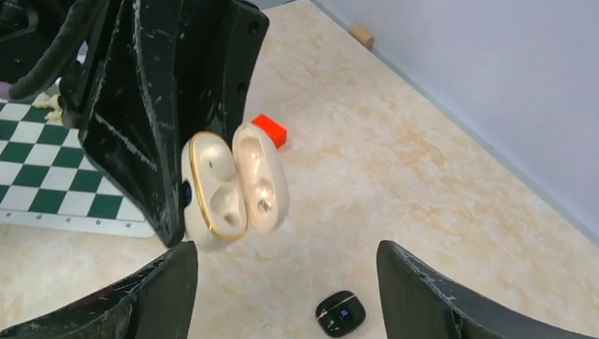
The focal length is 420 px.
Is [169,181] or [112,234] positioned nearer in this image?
[169,181]

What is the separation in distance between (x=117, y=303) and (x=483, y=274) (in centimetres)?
52.4

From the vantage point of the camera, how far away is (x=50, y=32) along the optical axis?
25.9 centimetres

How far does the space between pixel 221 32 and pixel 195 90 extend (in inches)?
1.35

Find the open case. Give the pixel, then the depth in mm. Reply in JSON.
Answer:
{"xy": [223, 195], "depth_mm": 187}

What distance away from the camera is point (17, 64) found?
10.40 inches

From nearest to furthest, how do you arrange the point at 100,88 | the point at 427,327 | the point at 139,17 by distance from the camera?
1. the point at 427,327
2. the point at 139,17
3. the point at 100,88

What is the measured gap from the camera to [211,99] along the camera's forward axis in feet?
0.736

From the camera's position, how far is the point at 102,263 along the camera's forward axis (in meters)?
0.485

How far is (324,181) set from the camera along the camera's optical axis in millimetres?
591

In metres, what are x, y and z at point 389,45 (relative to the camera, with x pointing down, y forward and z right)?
(-0.232, 0.797, 0.170)

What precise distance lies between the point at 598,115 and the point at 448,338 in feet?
1.925

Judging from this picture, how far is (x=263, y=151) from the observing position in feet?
0.625

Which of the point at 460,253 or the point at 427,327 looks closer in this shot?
the point at 427,327

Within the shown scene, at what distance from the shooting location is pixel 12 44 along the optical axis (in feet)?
0.831

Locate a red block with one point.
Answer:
(269, 130)

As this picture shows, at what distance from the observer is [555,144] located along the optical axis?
1.964 feet

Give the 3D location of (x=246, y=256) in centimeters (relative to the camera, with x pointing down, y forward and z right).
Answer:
(10.7, 50.7, -6.6)
